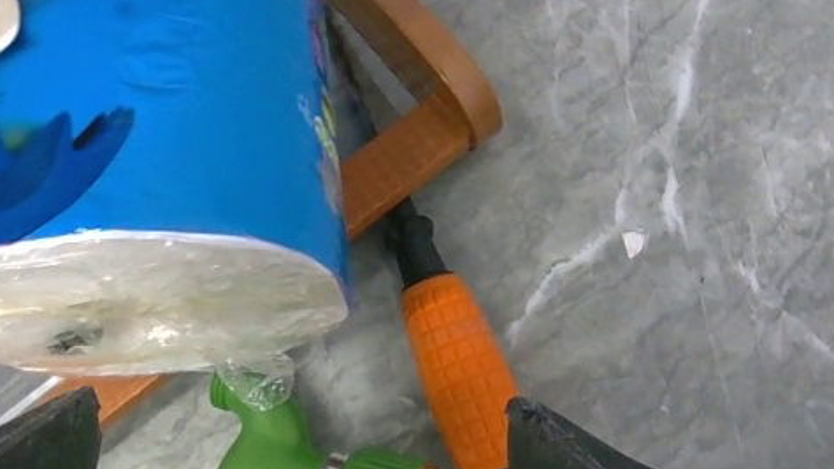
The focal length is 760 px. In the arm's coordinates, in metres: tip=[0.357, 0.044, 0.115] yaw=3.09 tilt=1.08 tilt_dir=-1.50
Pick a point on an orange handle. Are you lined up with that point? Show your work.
Orange handle: at (459, 355)
Where the gripper would land, going straight down: (382, 436)
Error right in the picture ≈ 0.027 m
Error up in the picture ≈ 0.022 m
Picture right, in the arm's axes = (cos(yaw), sin(yaw)) = (cos(3.09), sin(3.09)) = (-0.999, 0.052)
Picture up, in the arm's axes = (-sin(yaw), cos(yaw)) = (-0.052, -0.999)
Move = error right × picture right + error up × picture up = 0.027 × (-0.999, 0.052) + 0.022 × (-0.052, -0.999) = (-0.028, -0.021) m
New position = tip + move = (0.357, 0.044) + (-0.028, -0.021) = (0.329, 0.023) m
Length of the move = √((-0.028)² + (-0.021)²) = 0.035 m
Lined up (within 0.02 m)? 0.035 ≥ 0.02, so no
